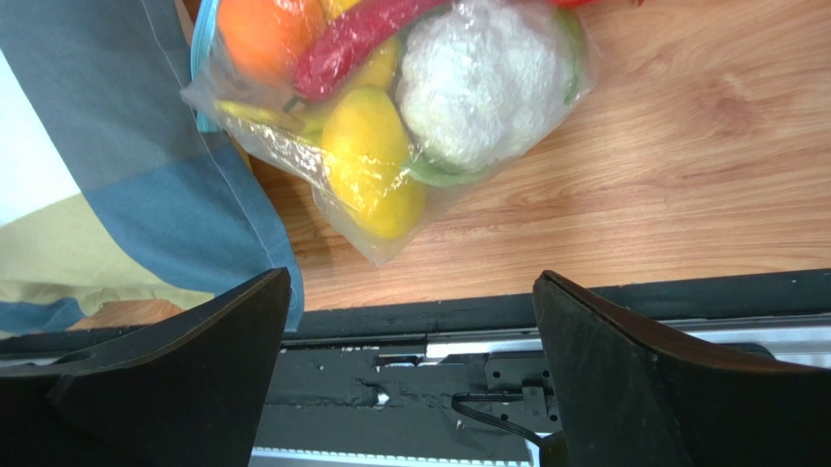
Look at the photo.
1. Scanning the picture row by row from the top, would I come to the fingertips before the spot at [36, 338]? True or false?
True
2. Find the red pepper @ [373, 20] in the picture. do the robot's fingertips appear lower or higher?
Lower
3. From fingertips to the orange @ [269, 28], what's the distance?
20.0cm
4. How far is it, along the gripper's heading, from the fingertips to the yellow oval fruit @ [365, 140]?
11.7cm
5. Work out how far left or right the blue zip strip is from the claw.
13.7cm left
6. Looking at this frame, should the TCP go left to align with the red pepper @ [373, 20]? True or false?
True
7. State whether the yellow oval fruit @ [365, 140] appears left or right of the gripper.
Left
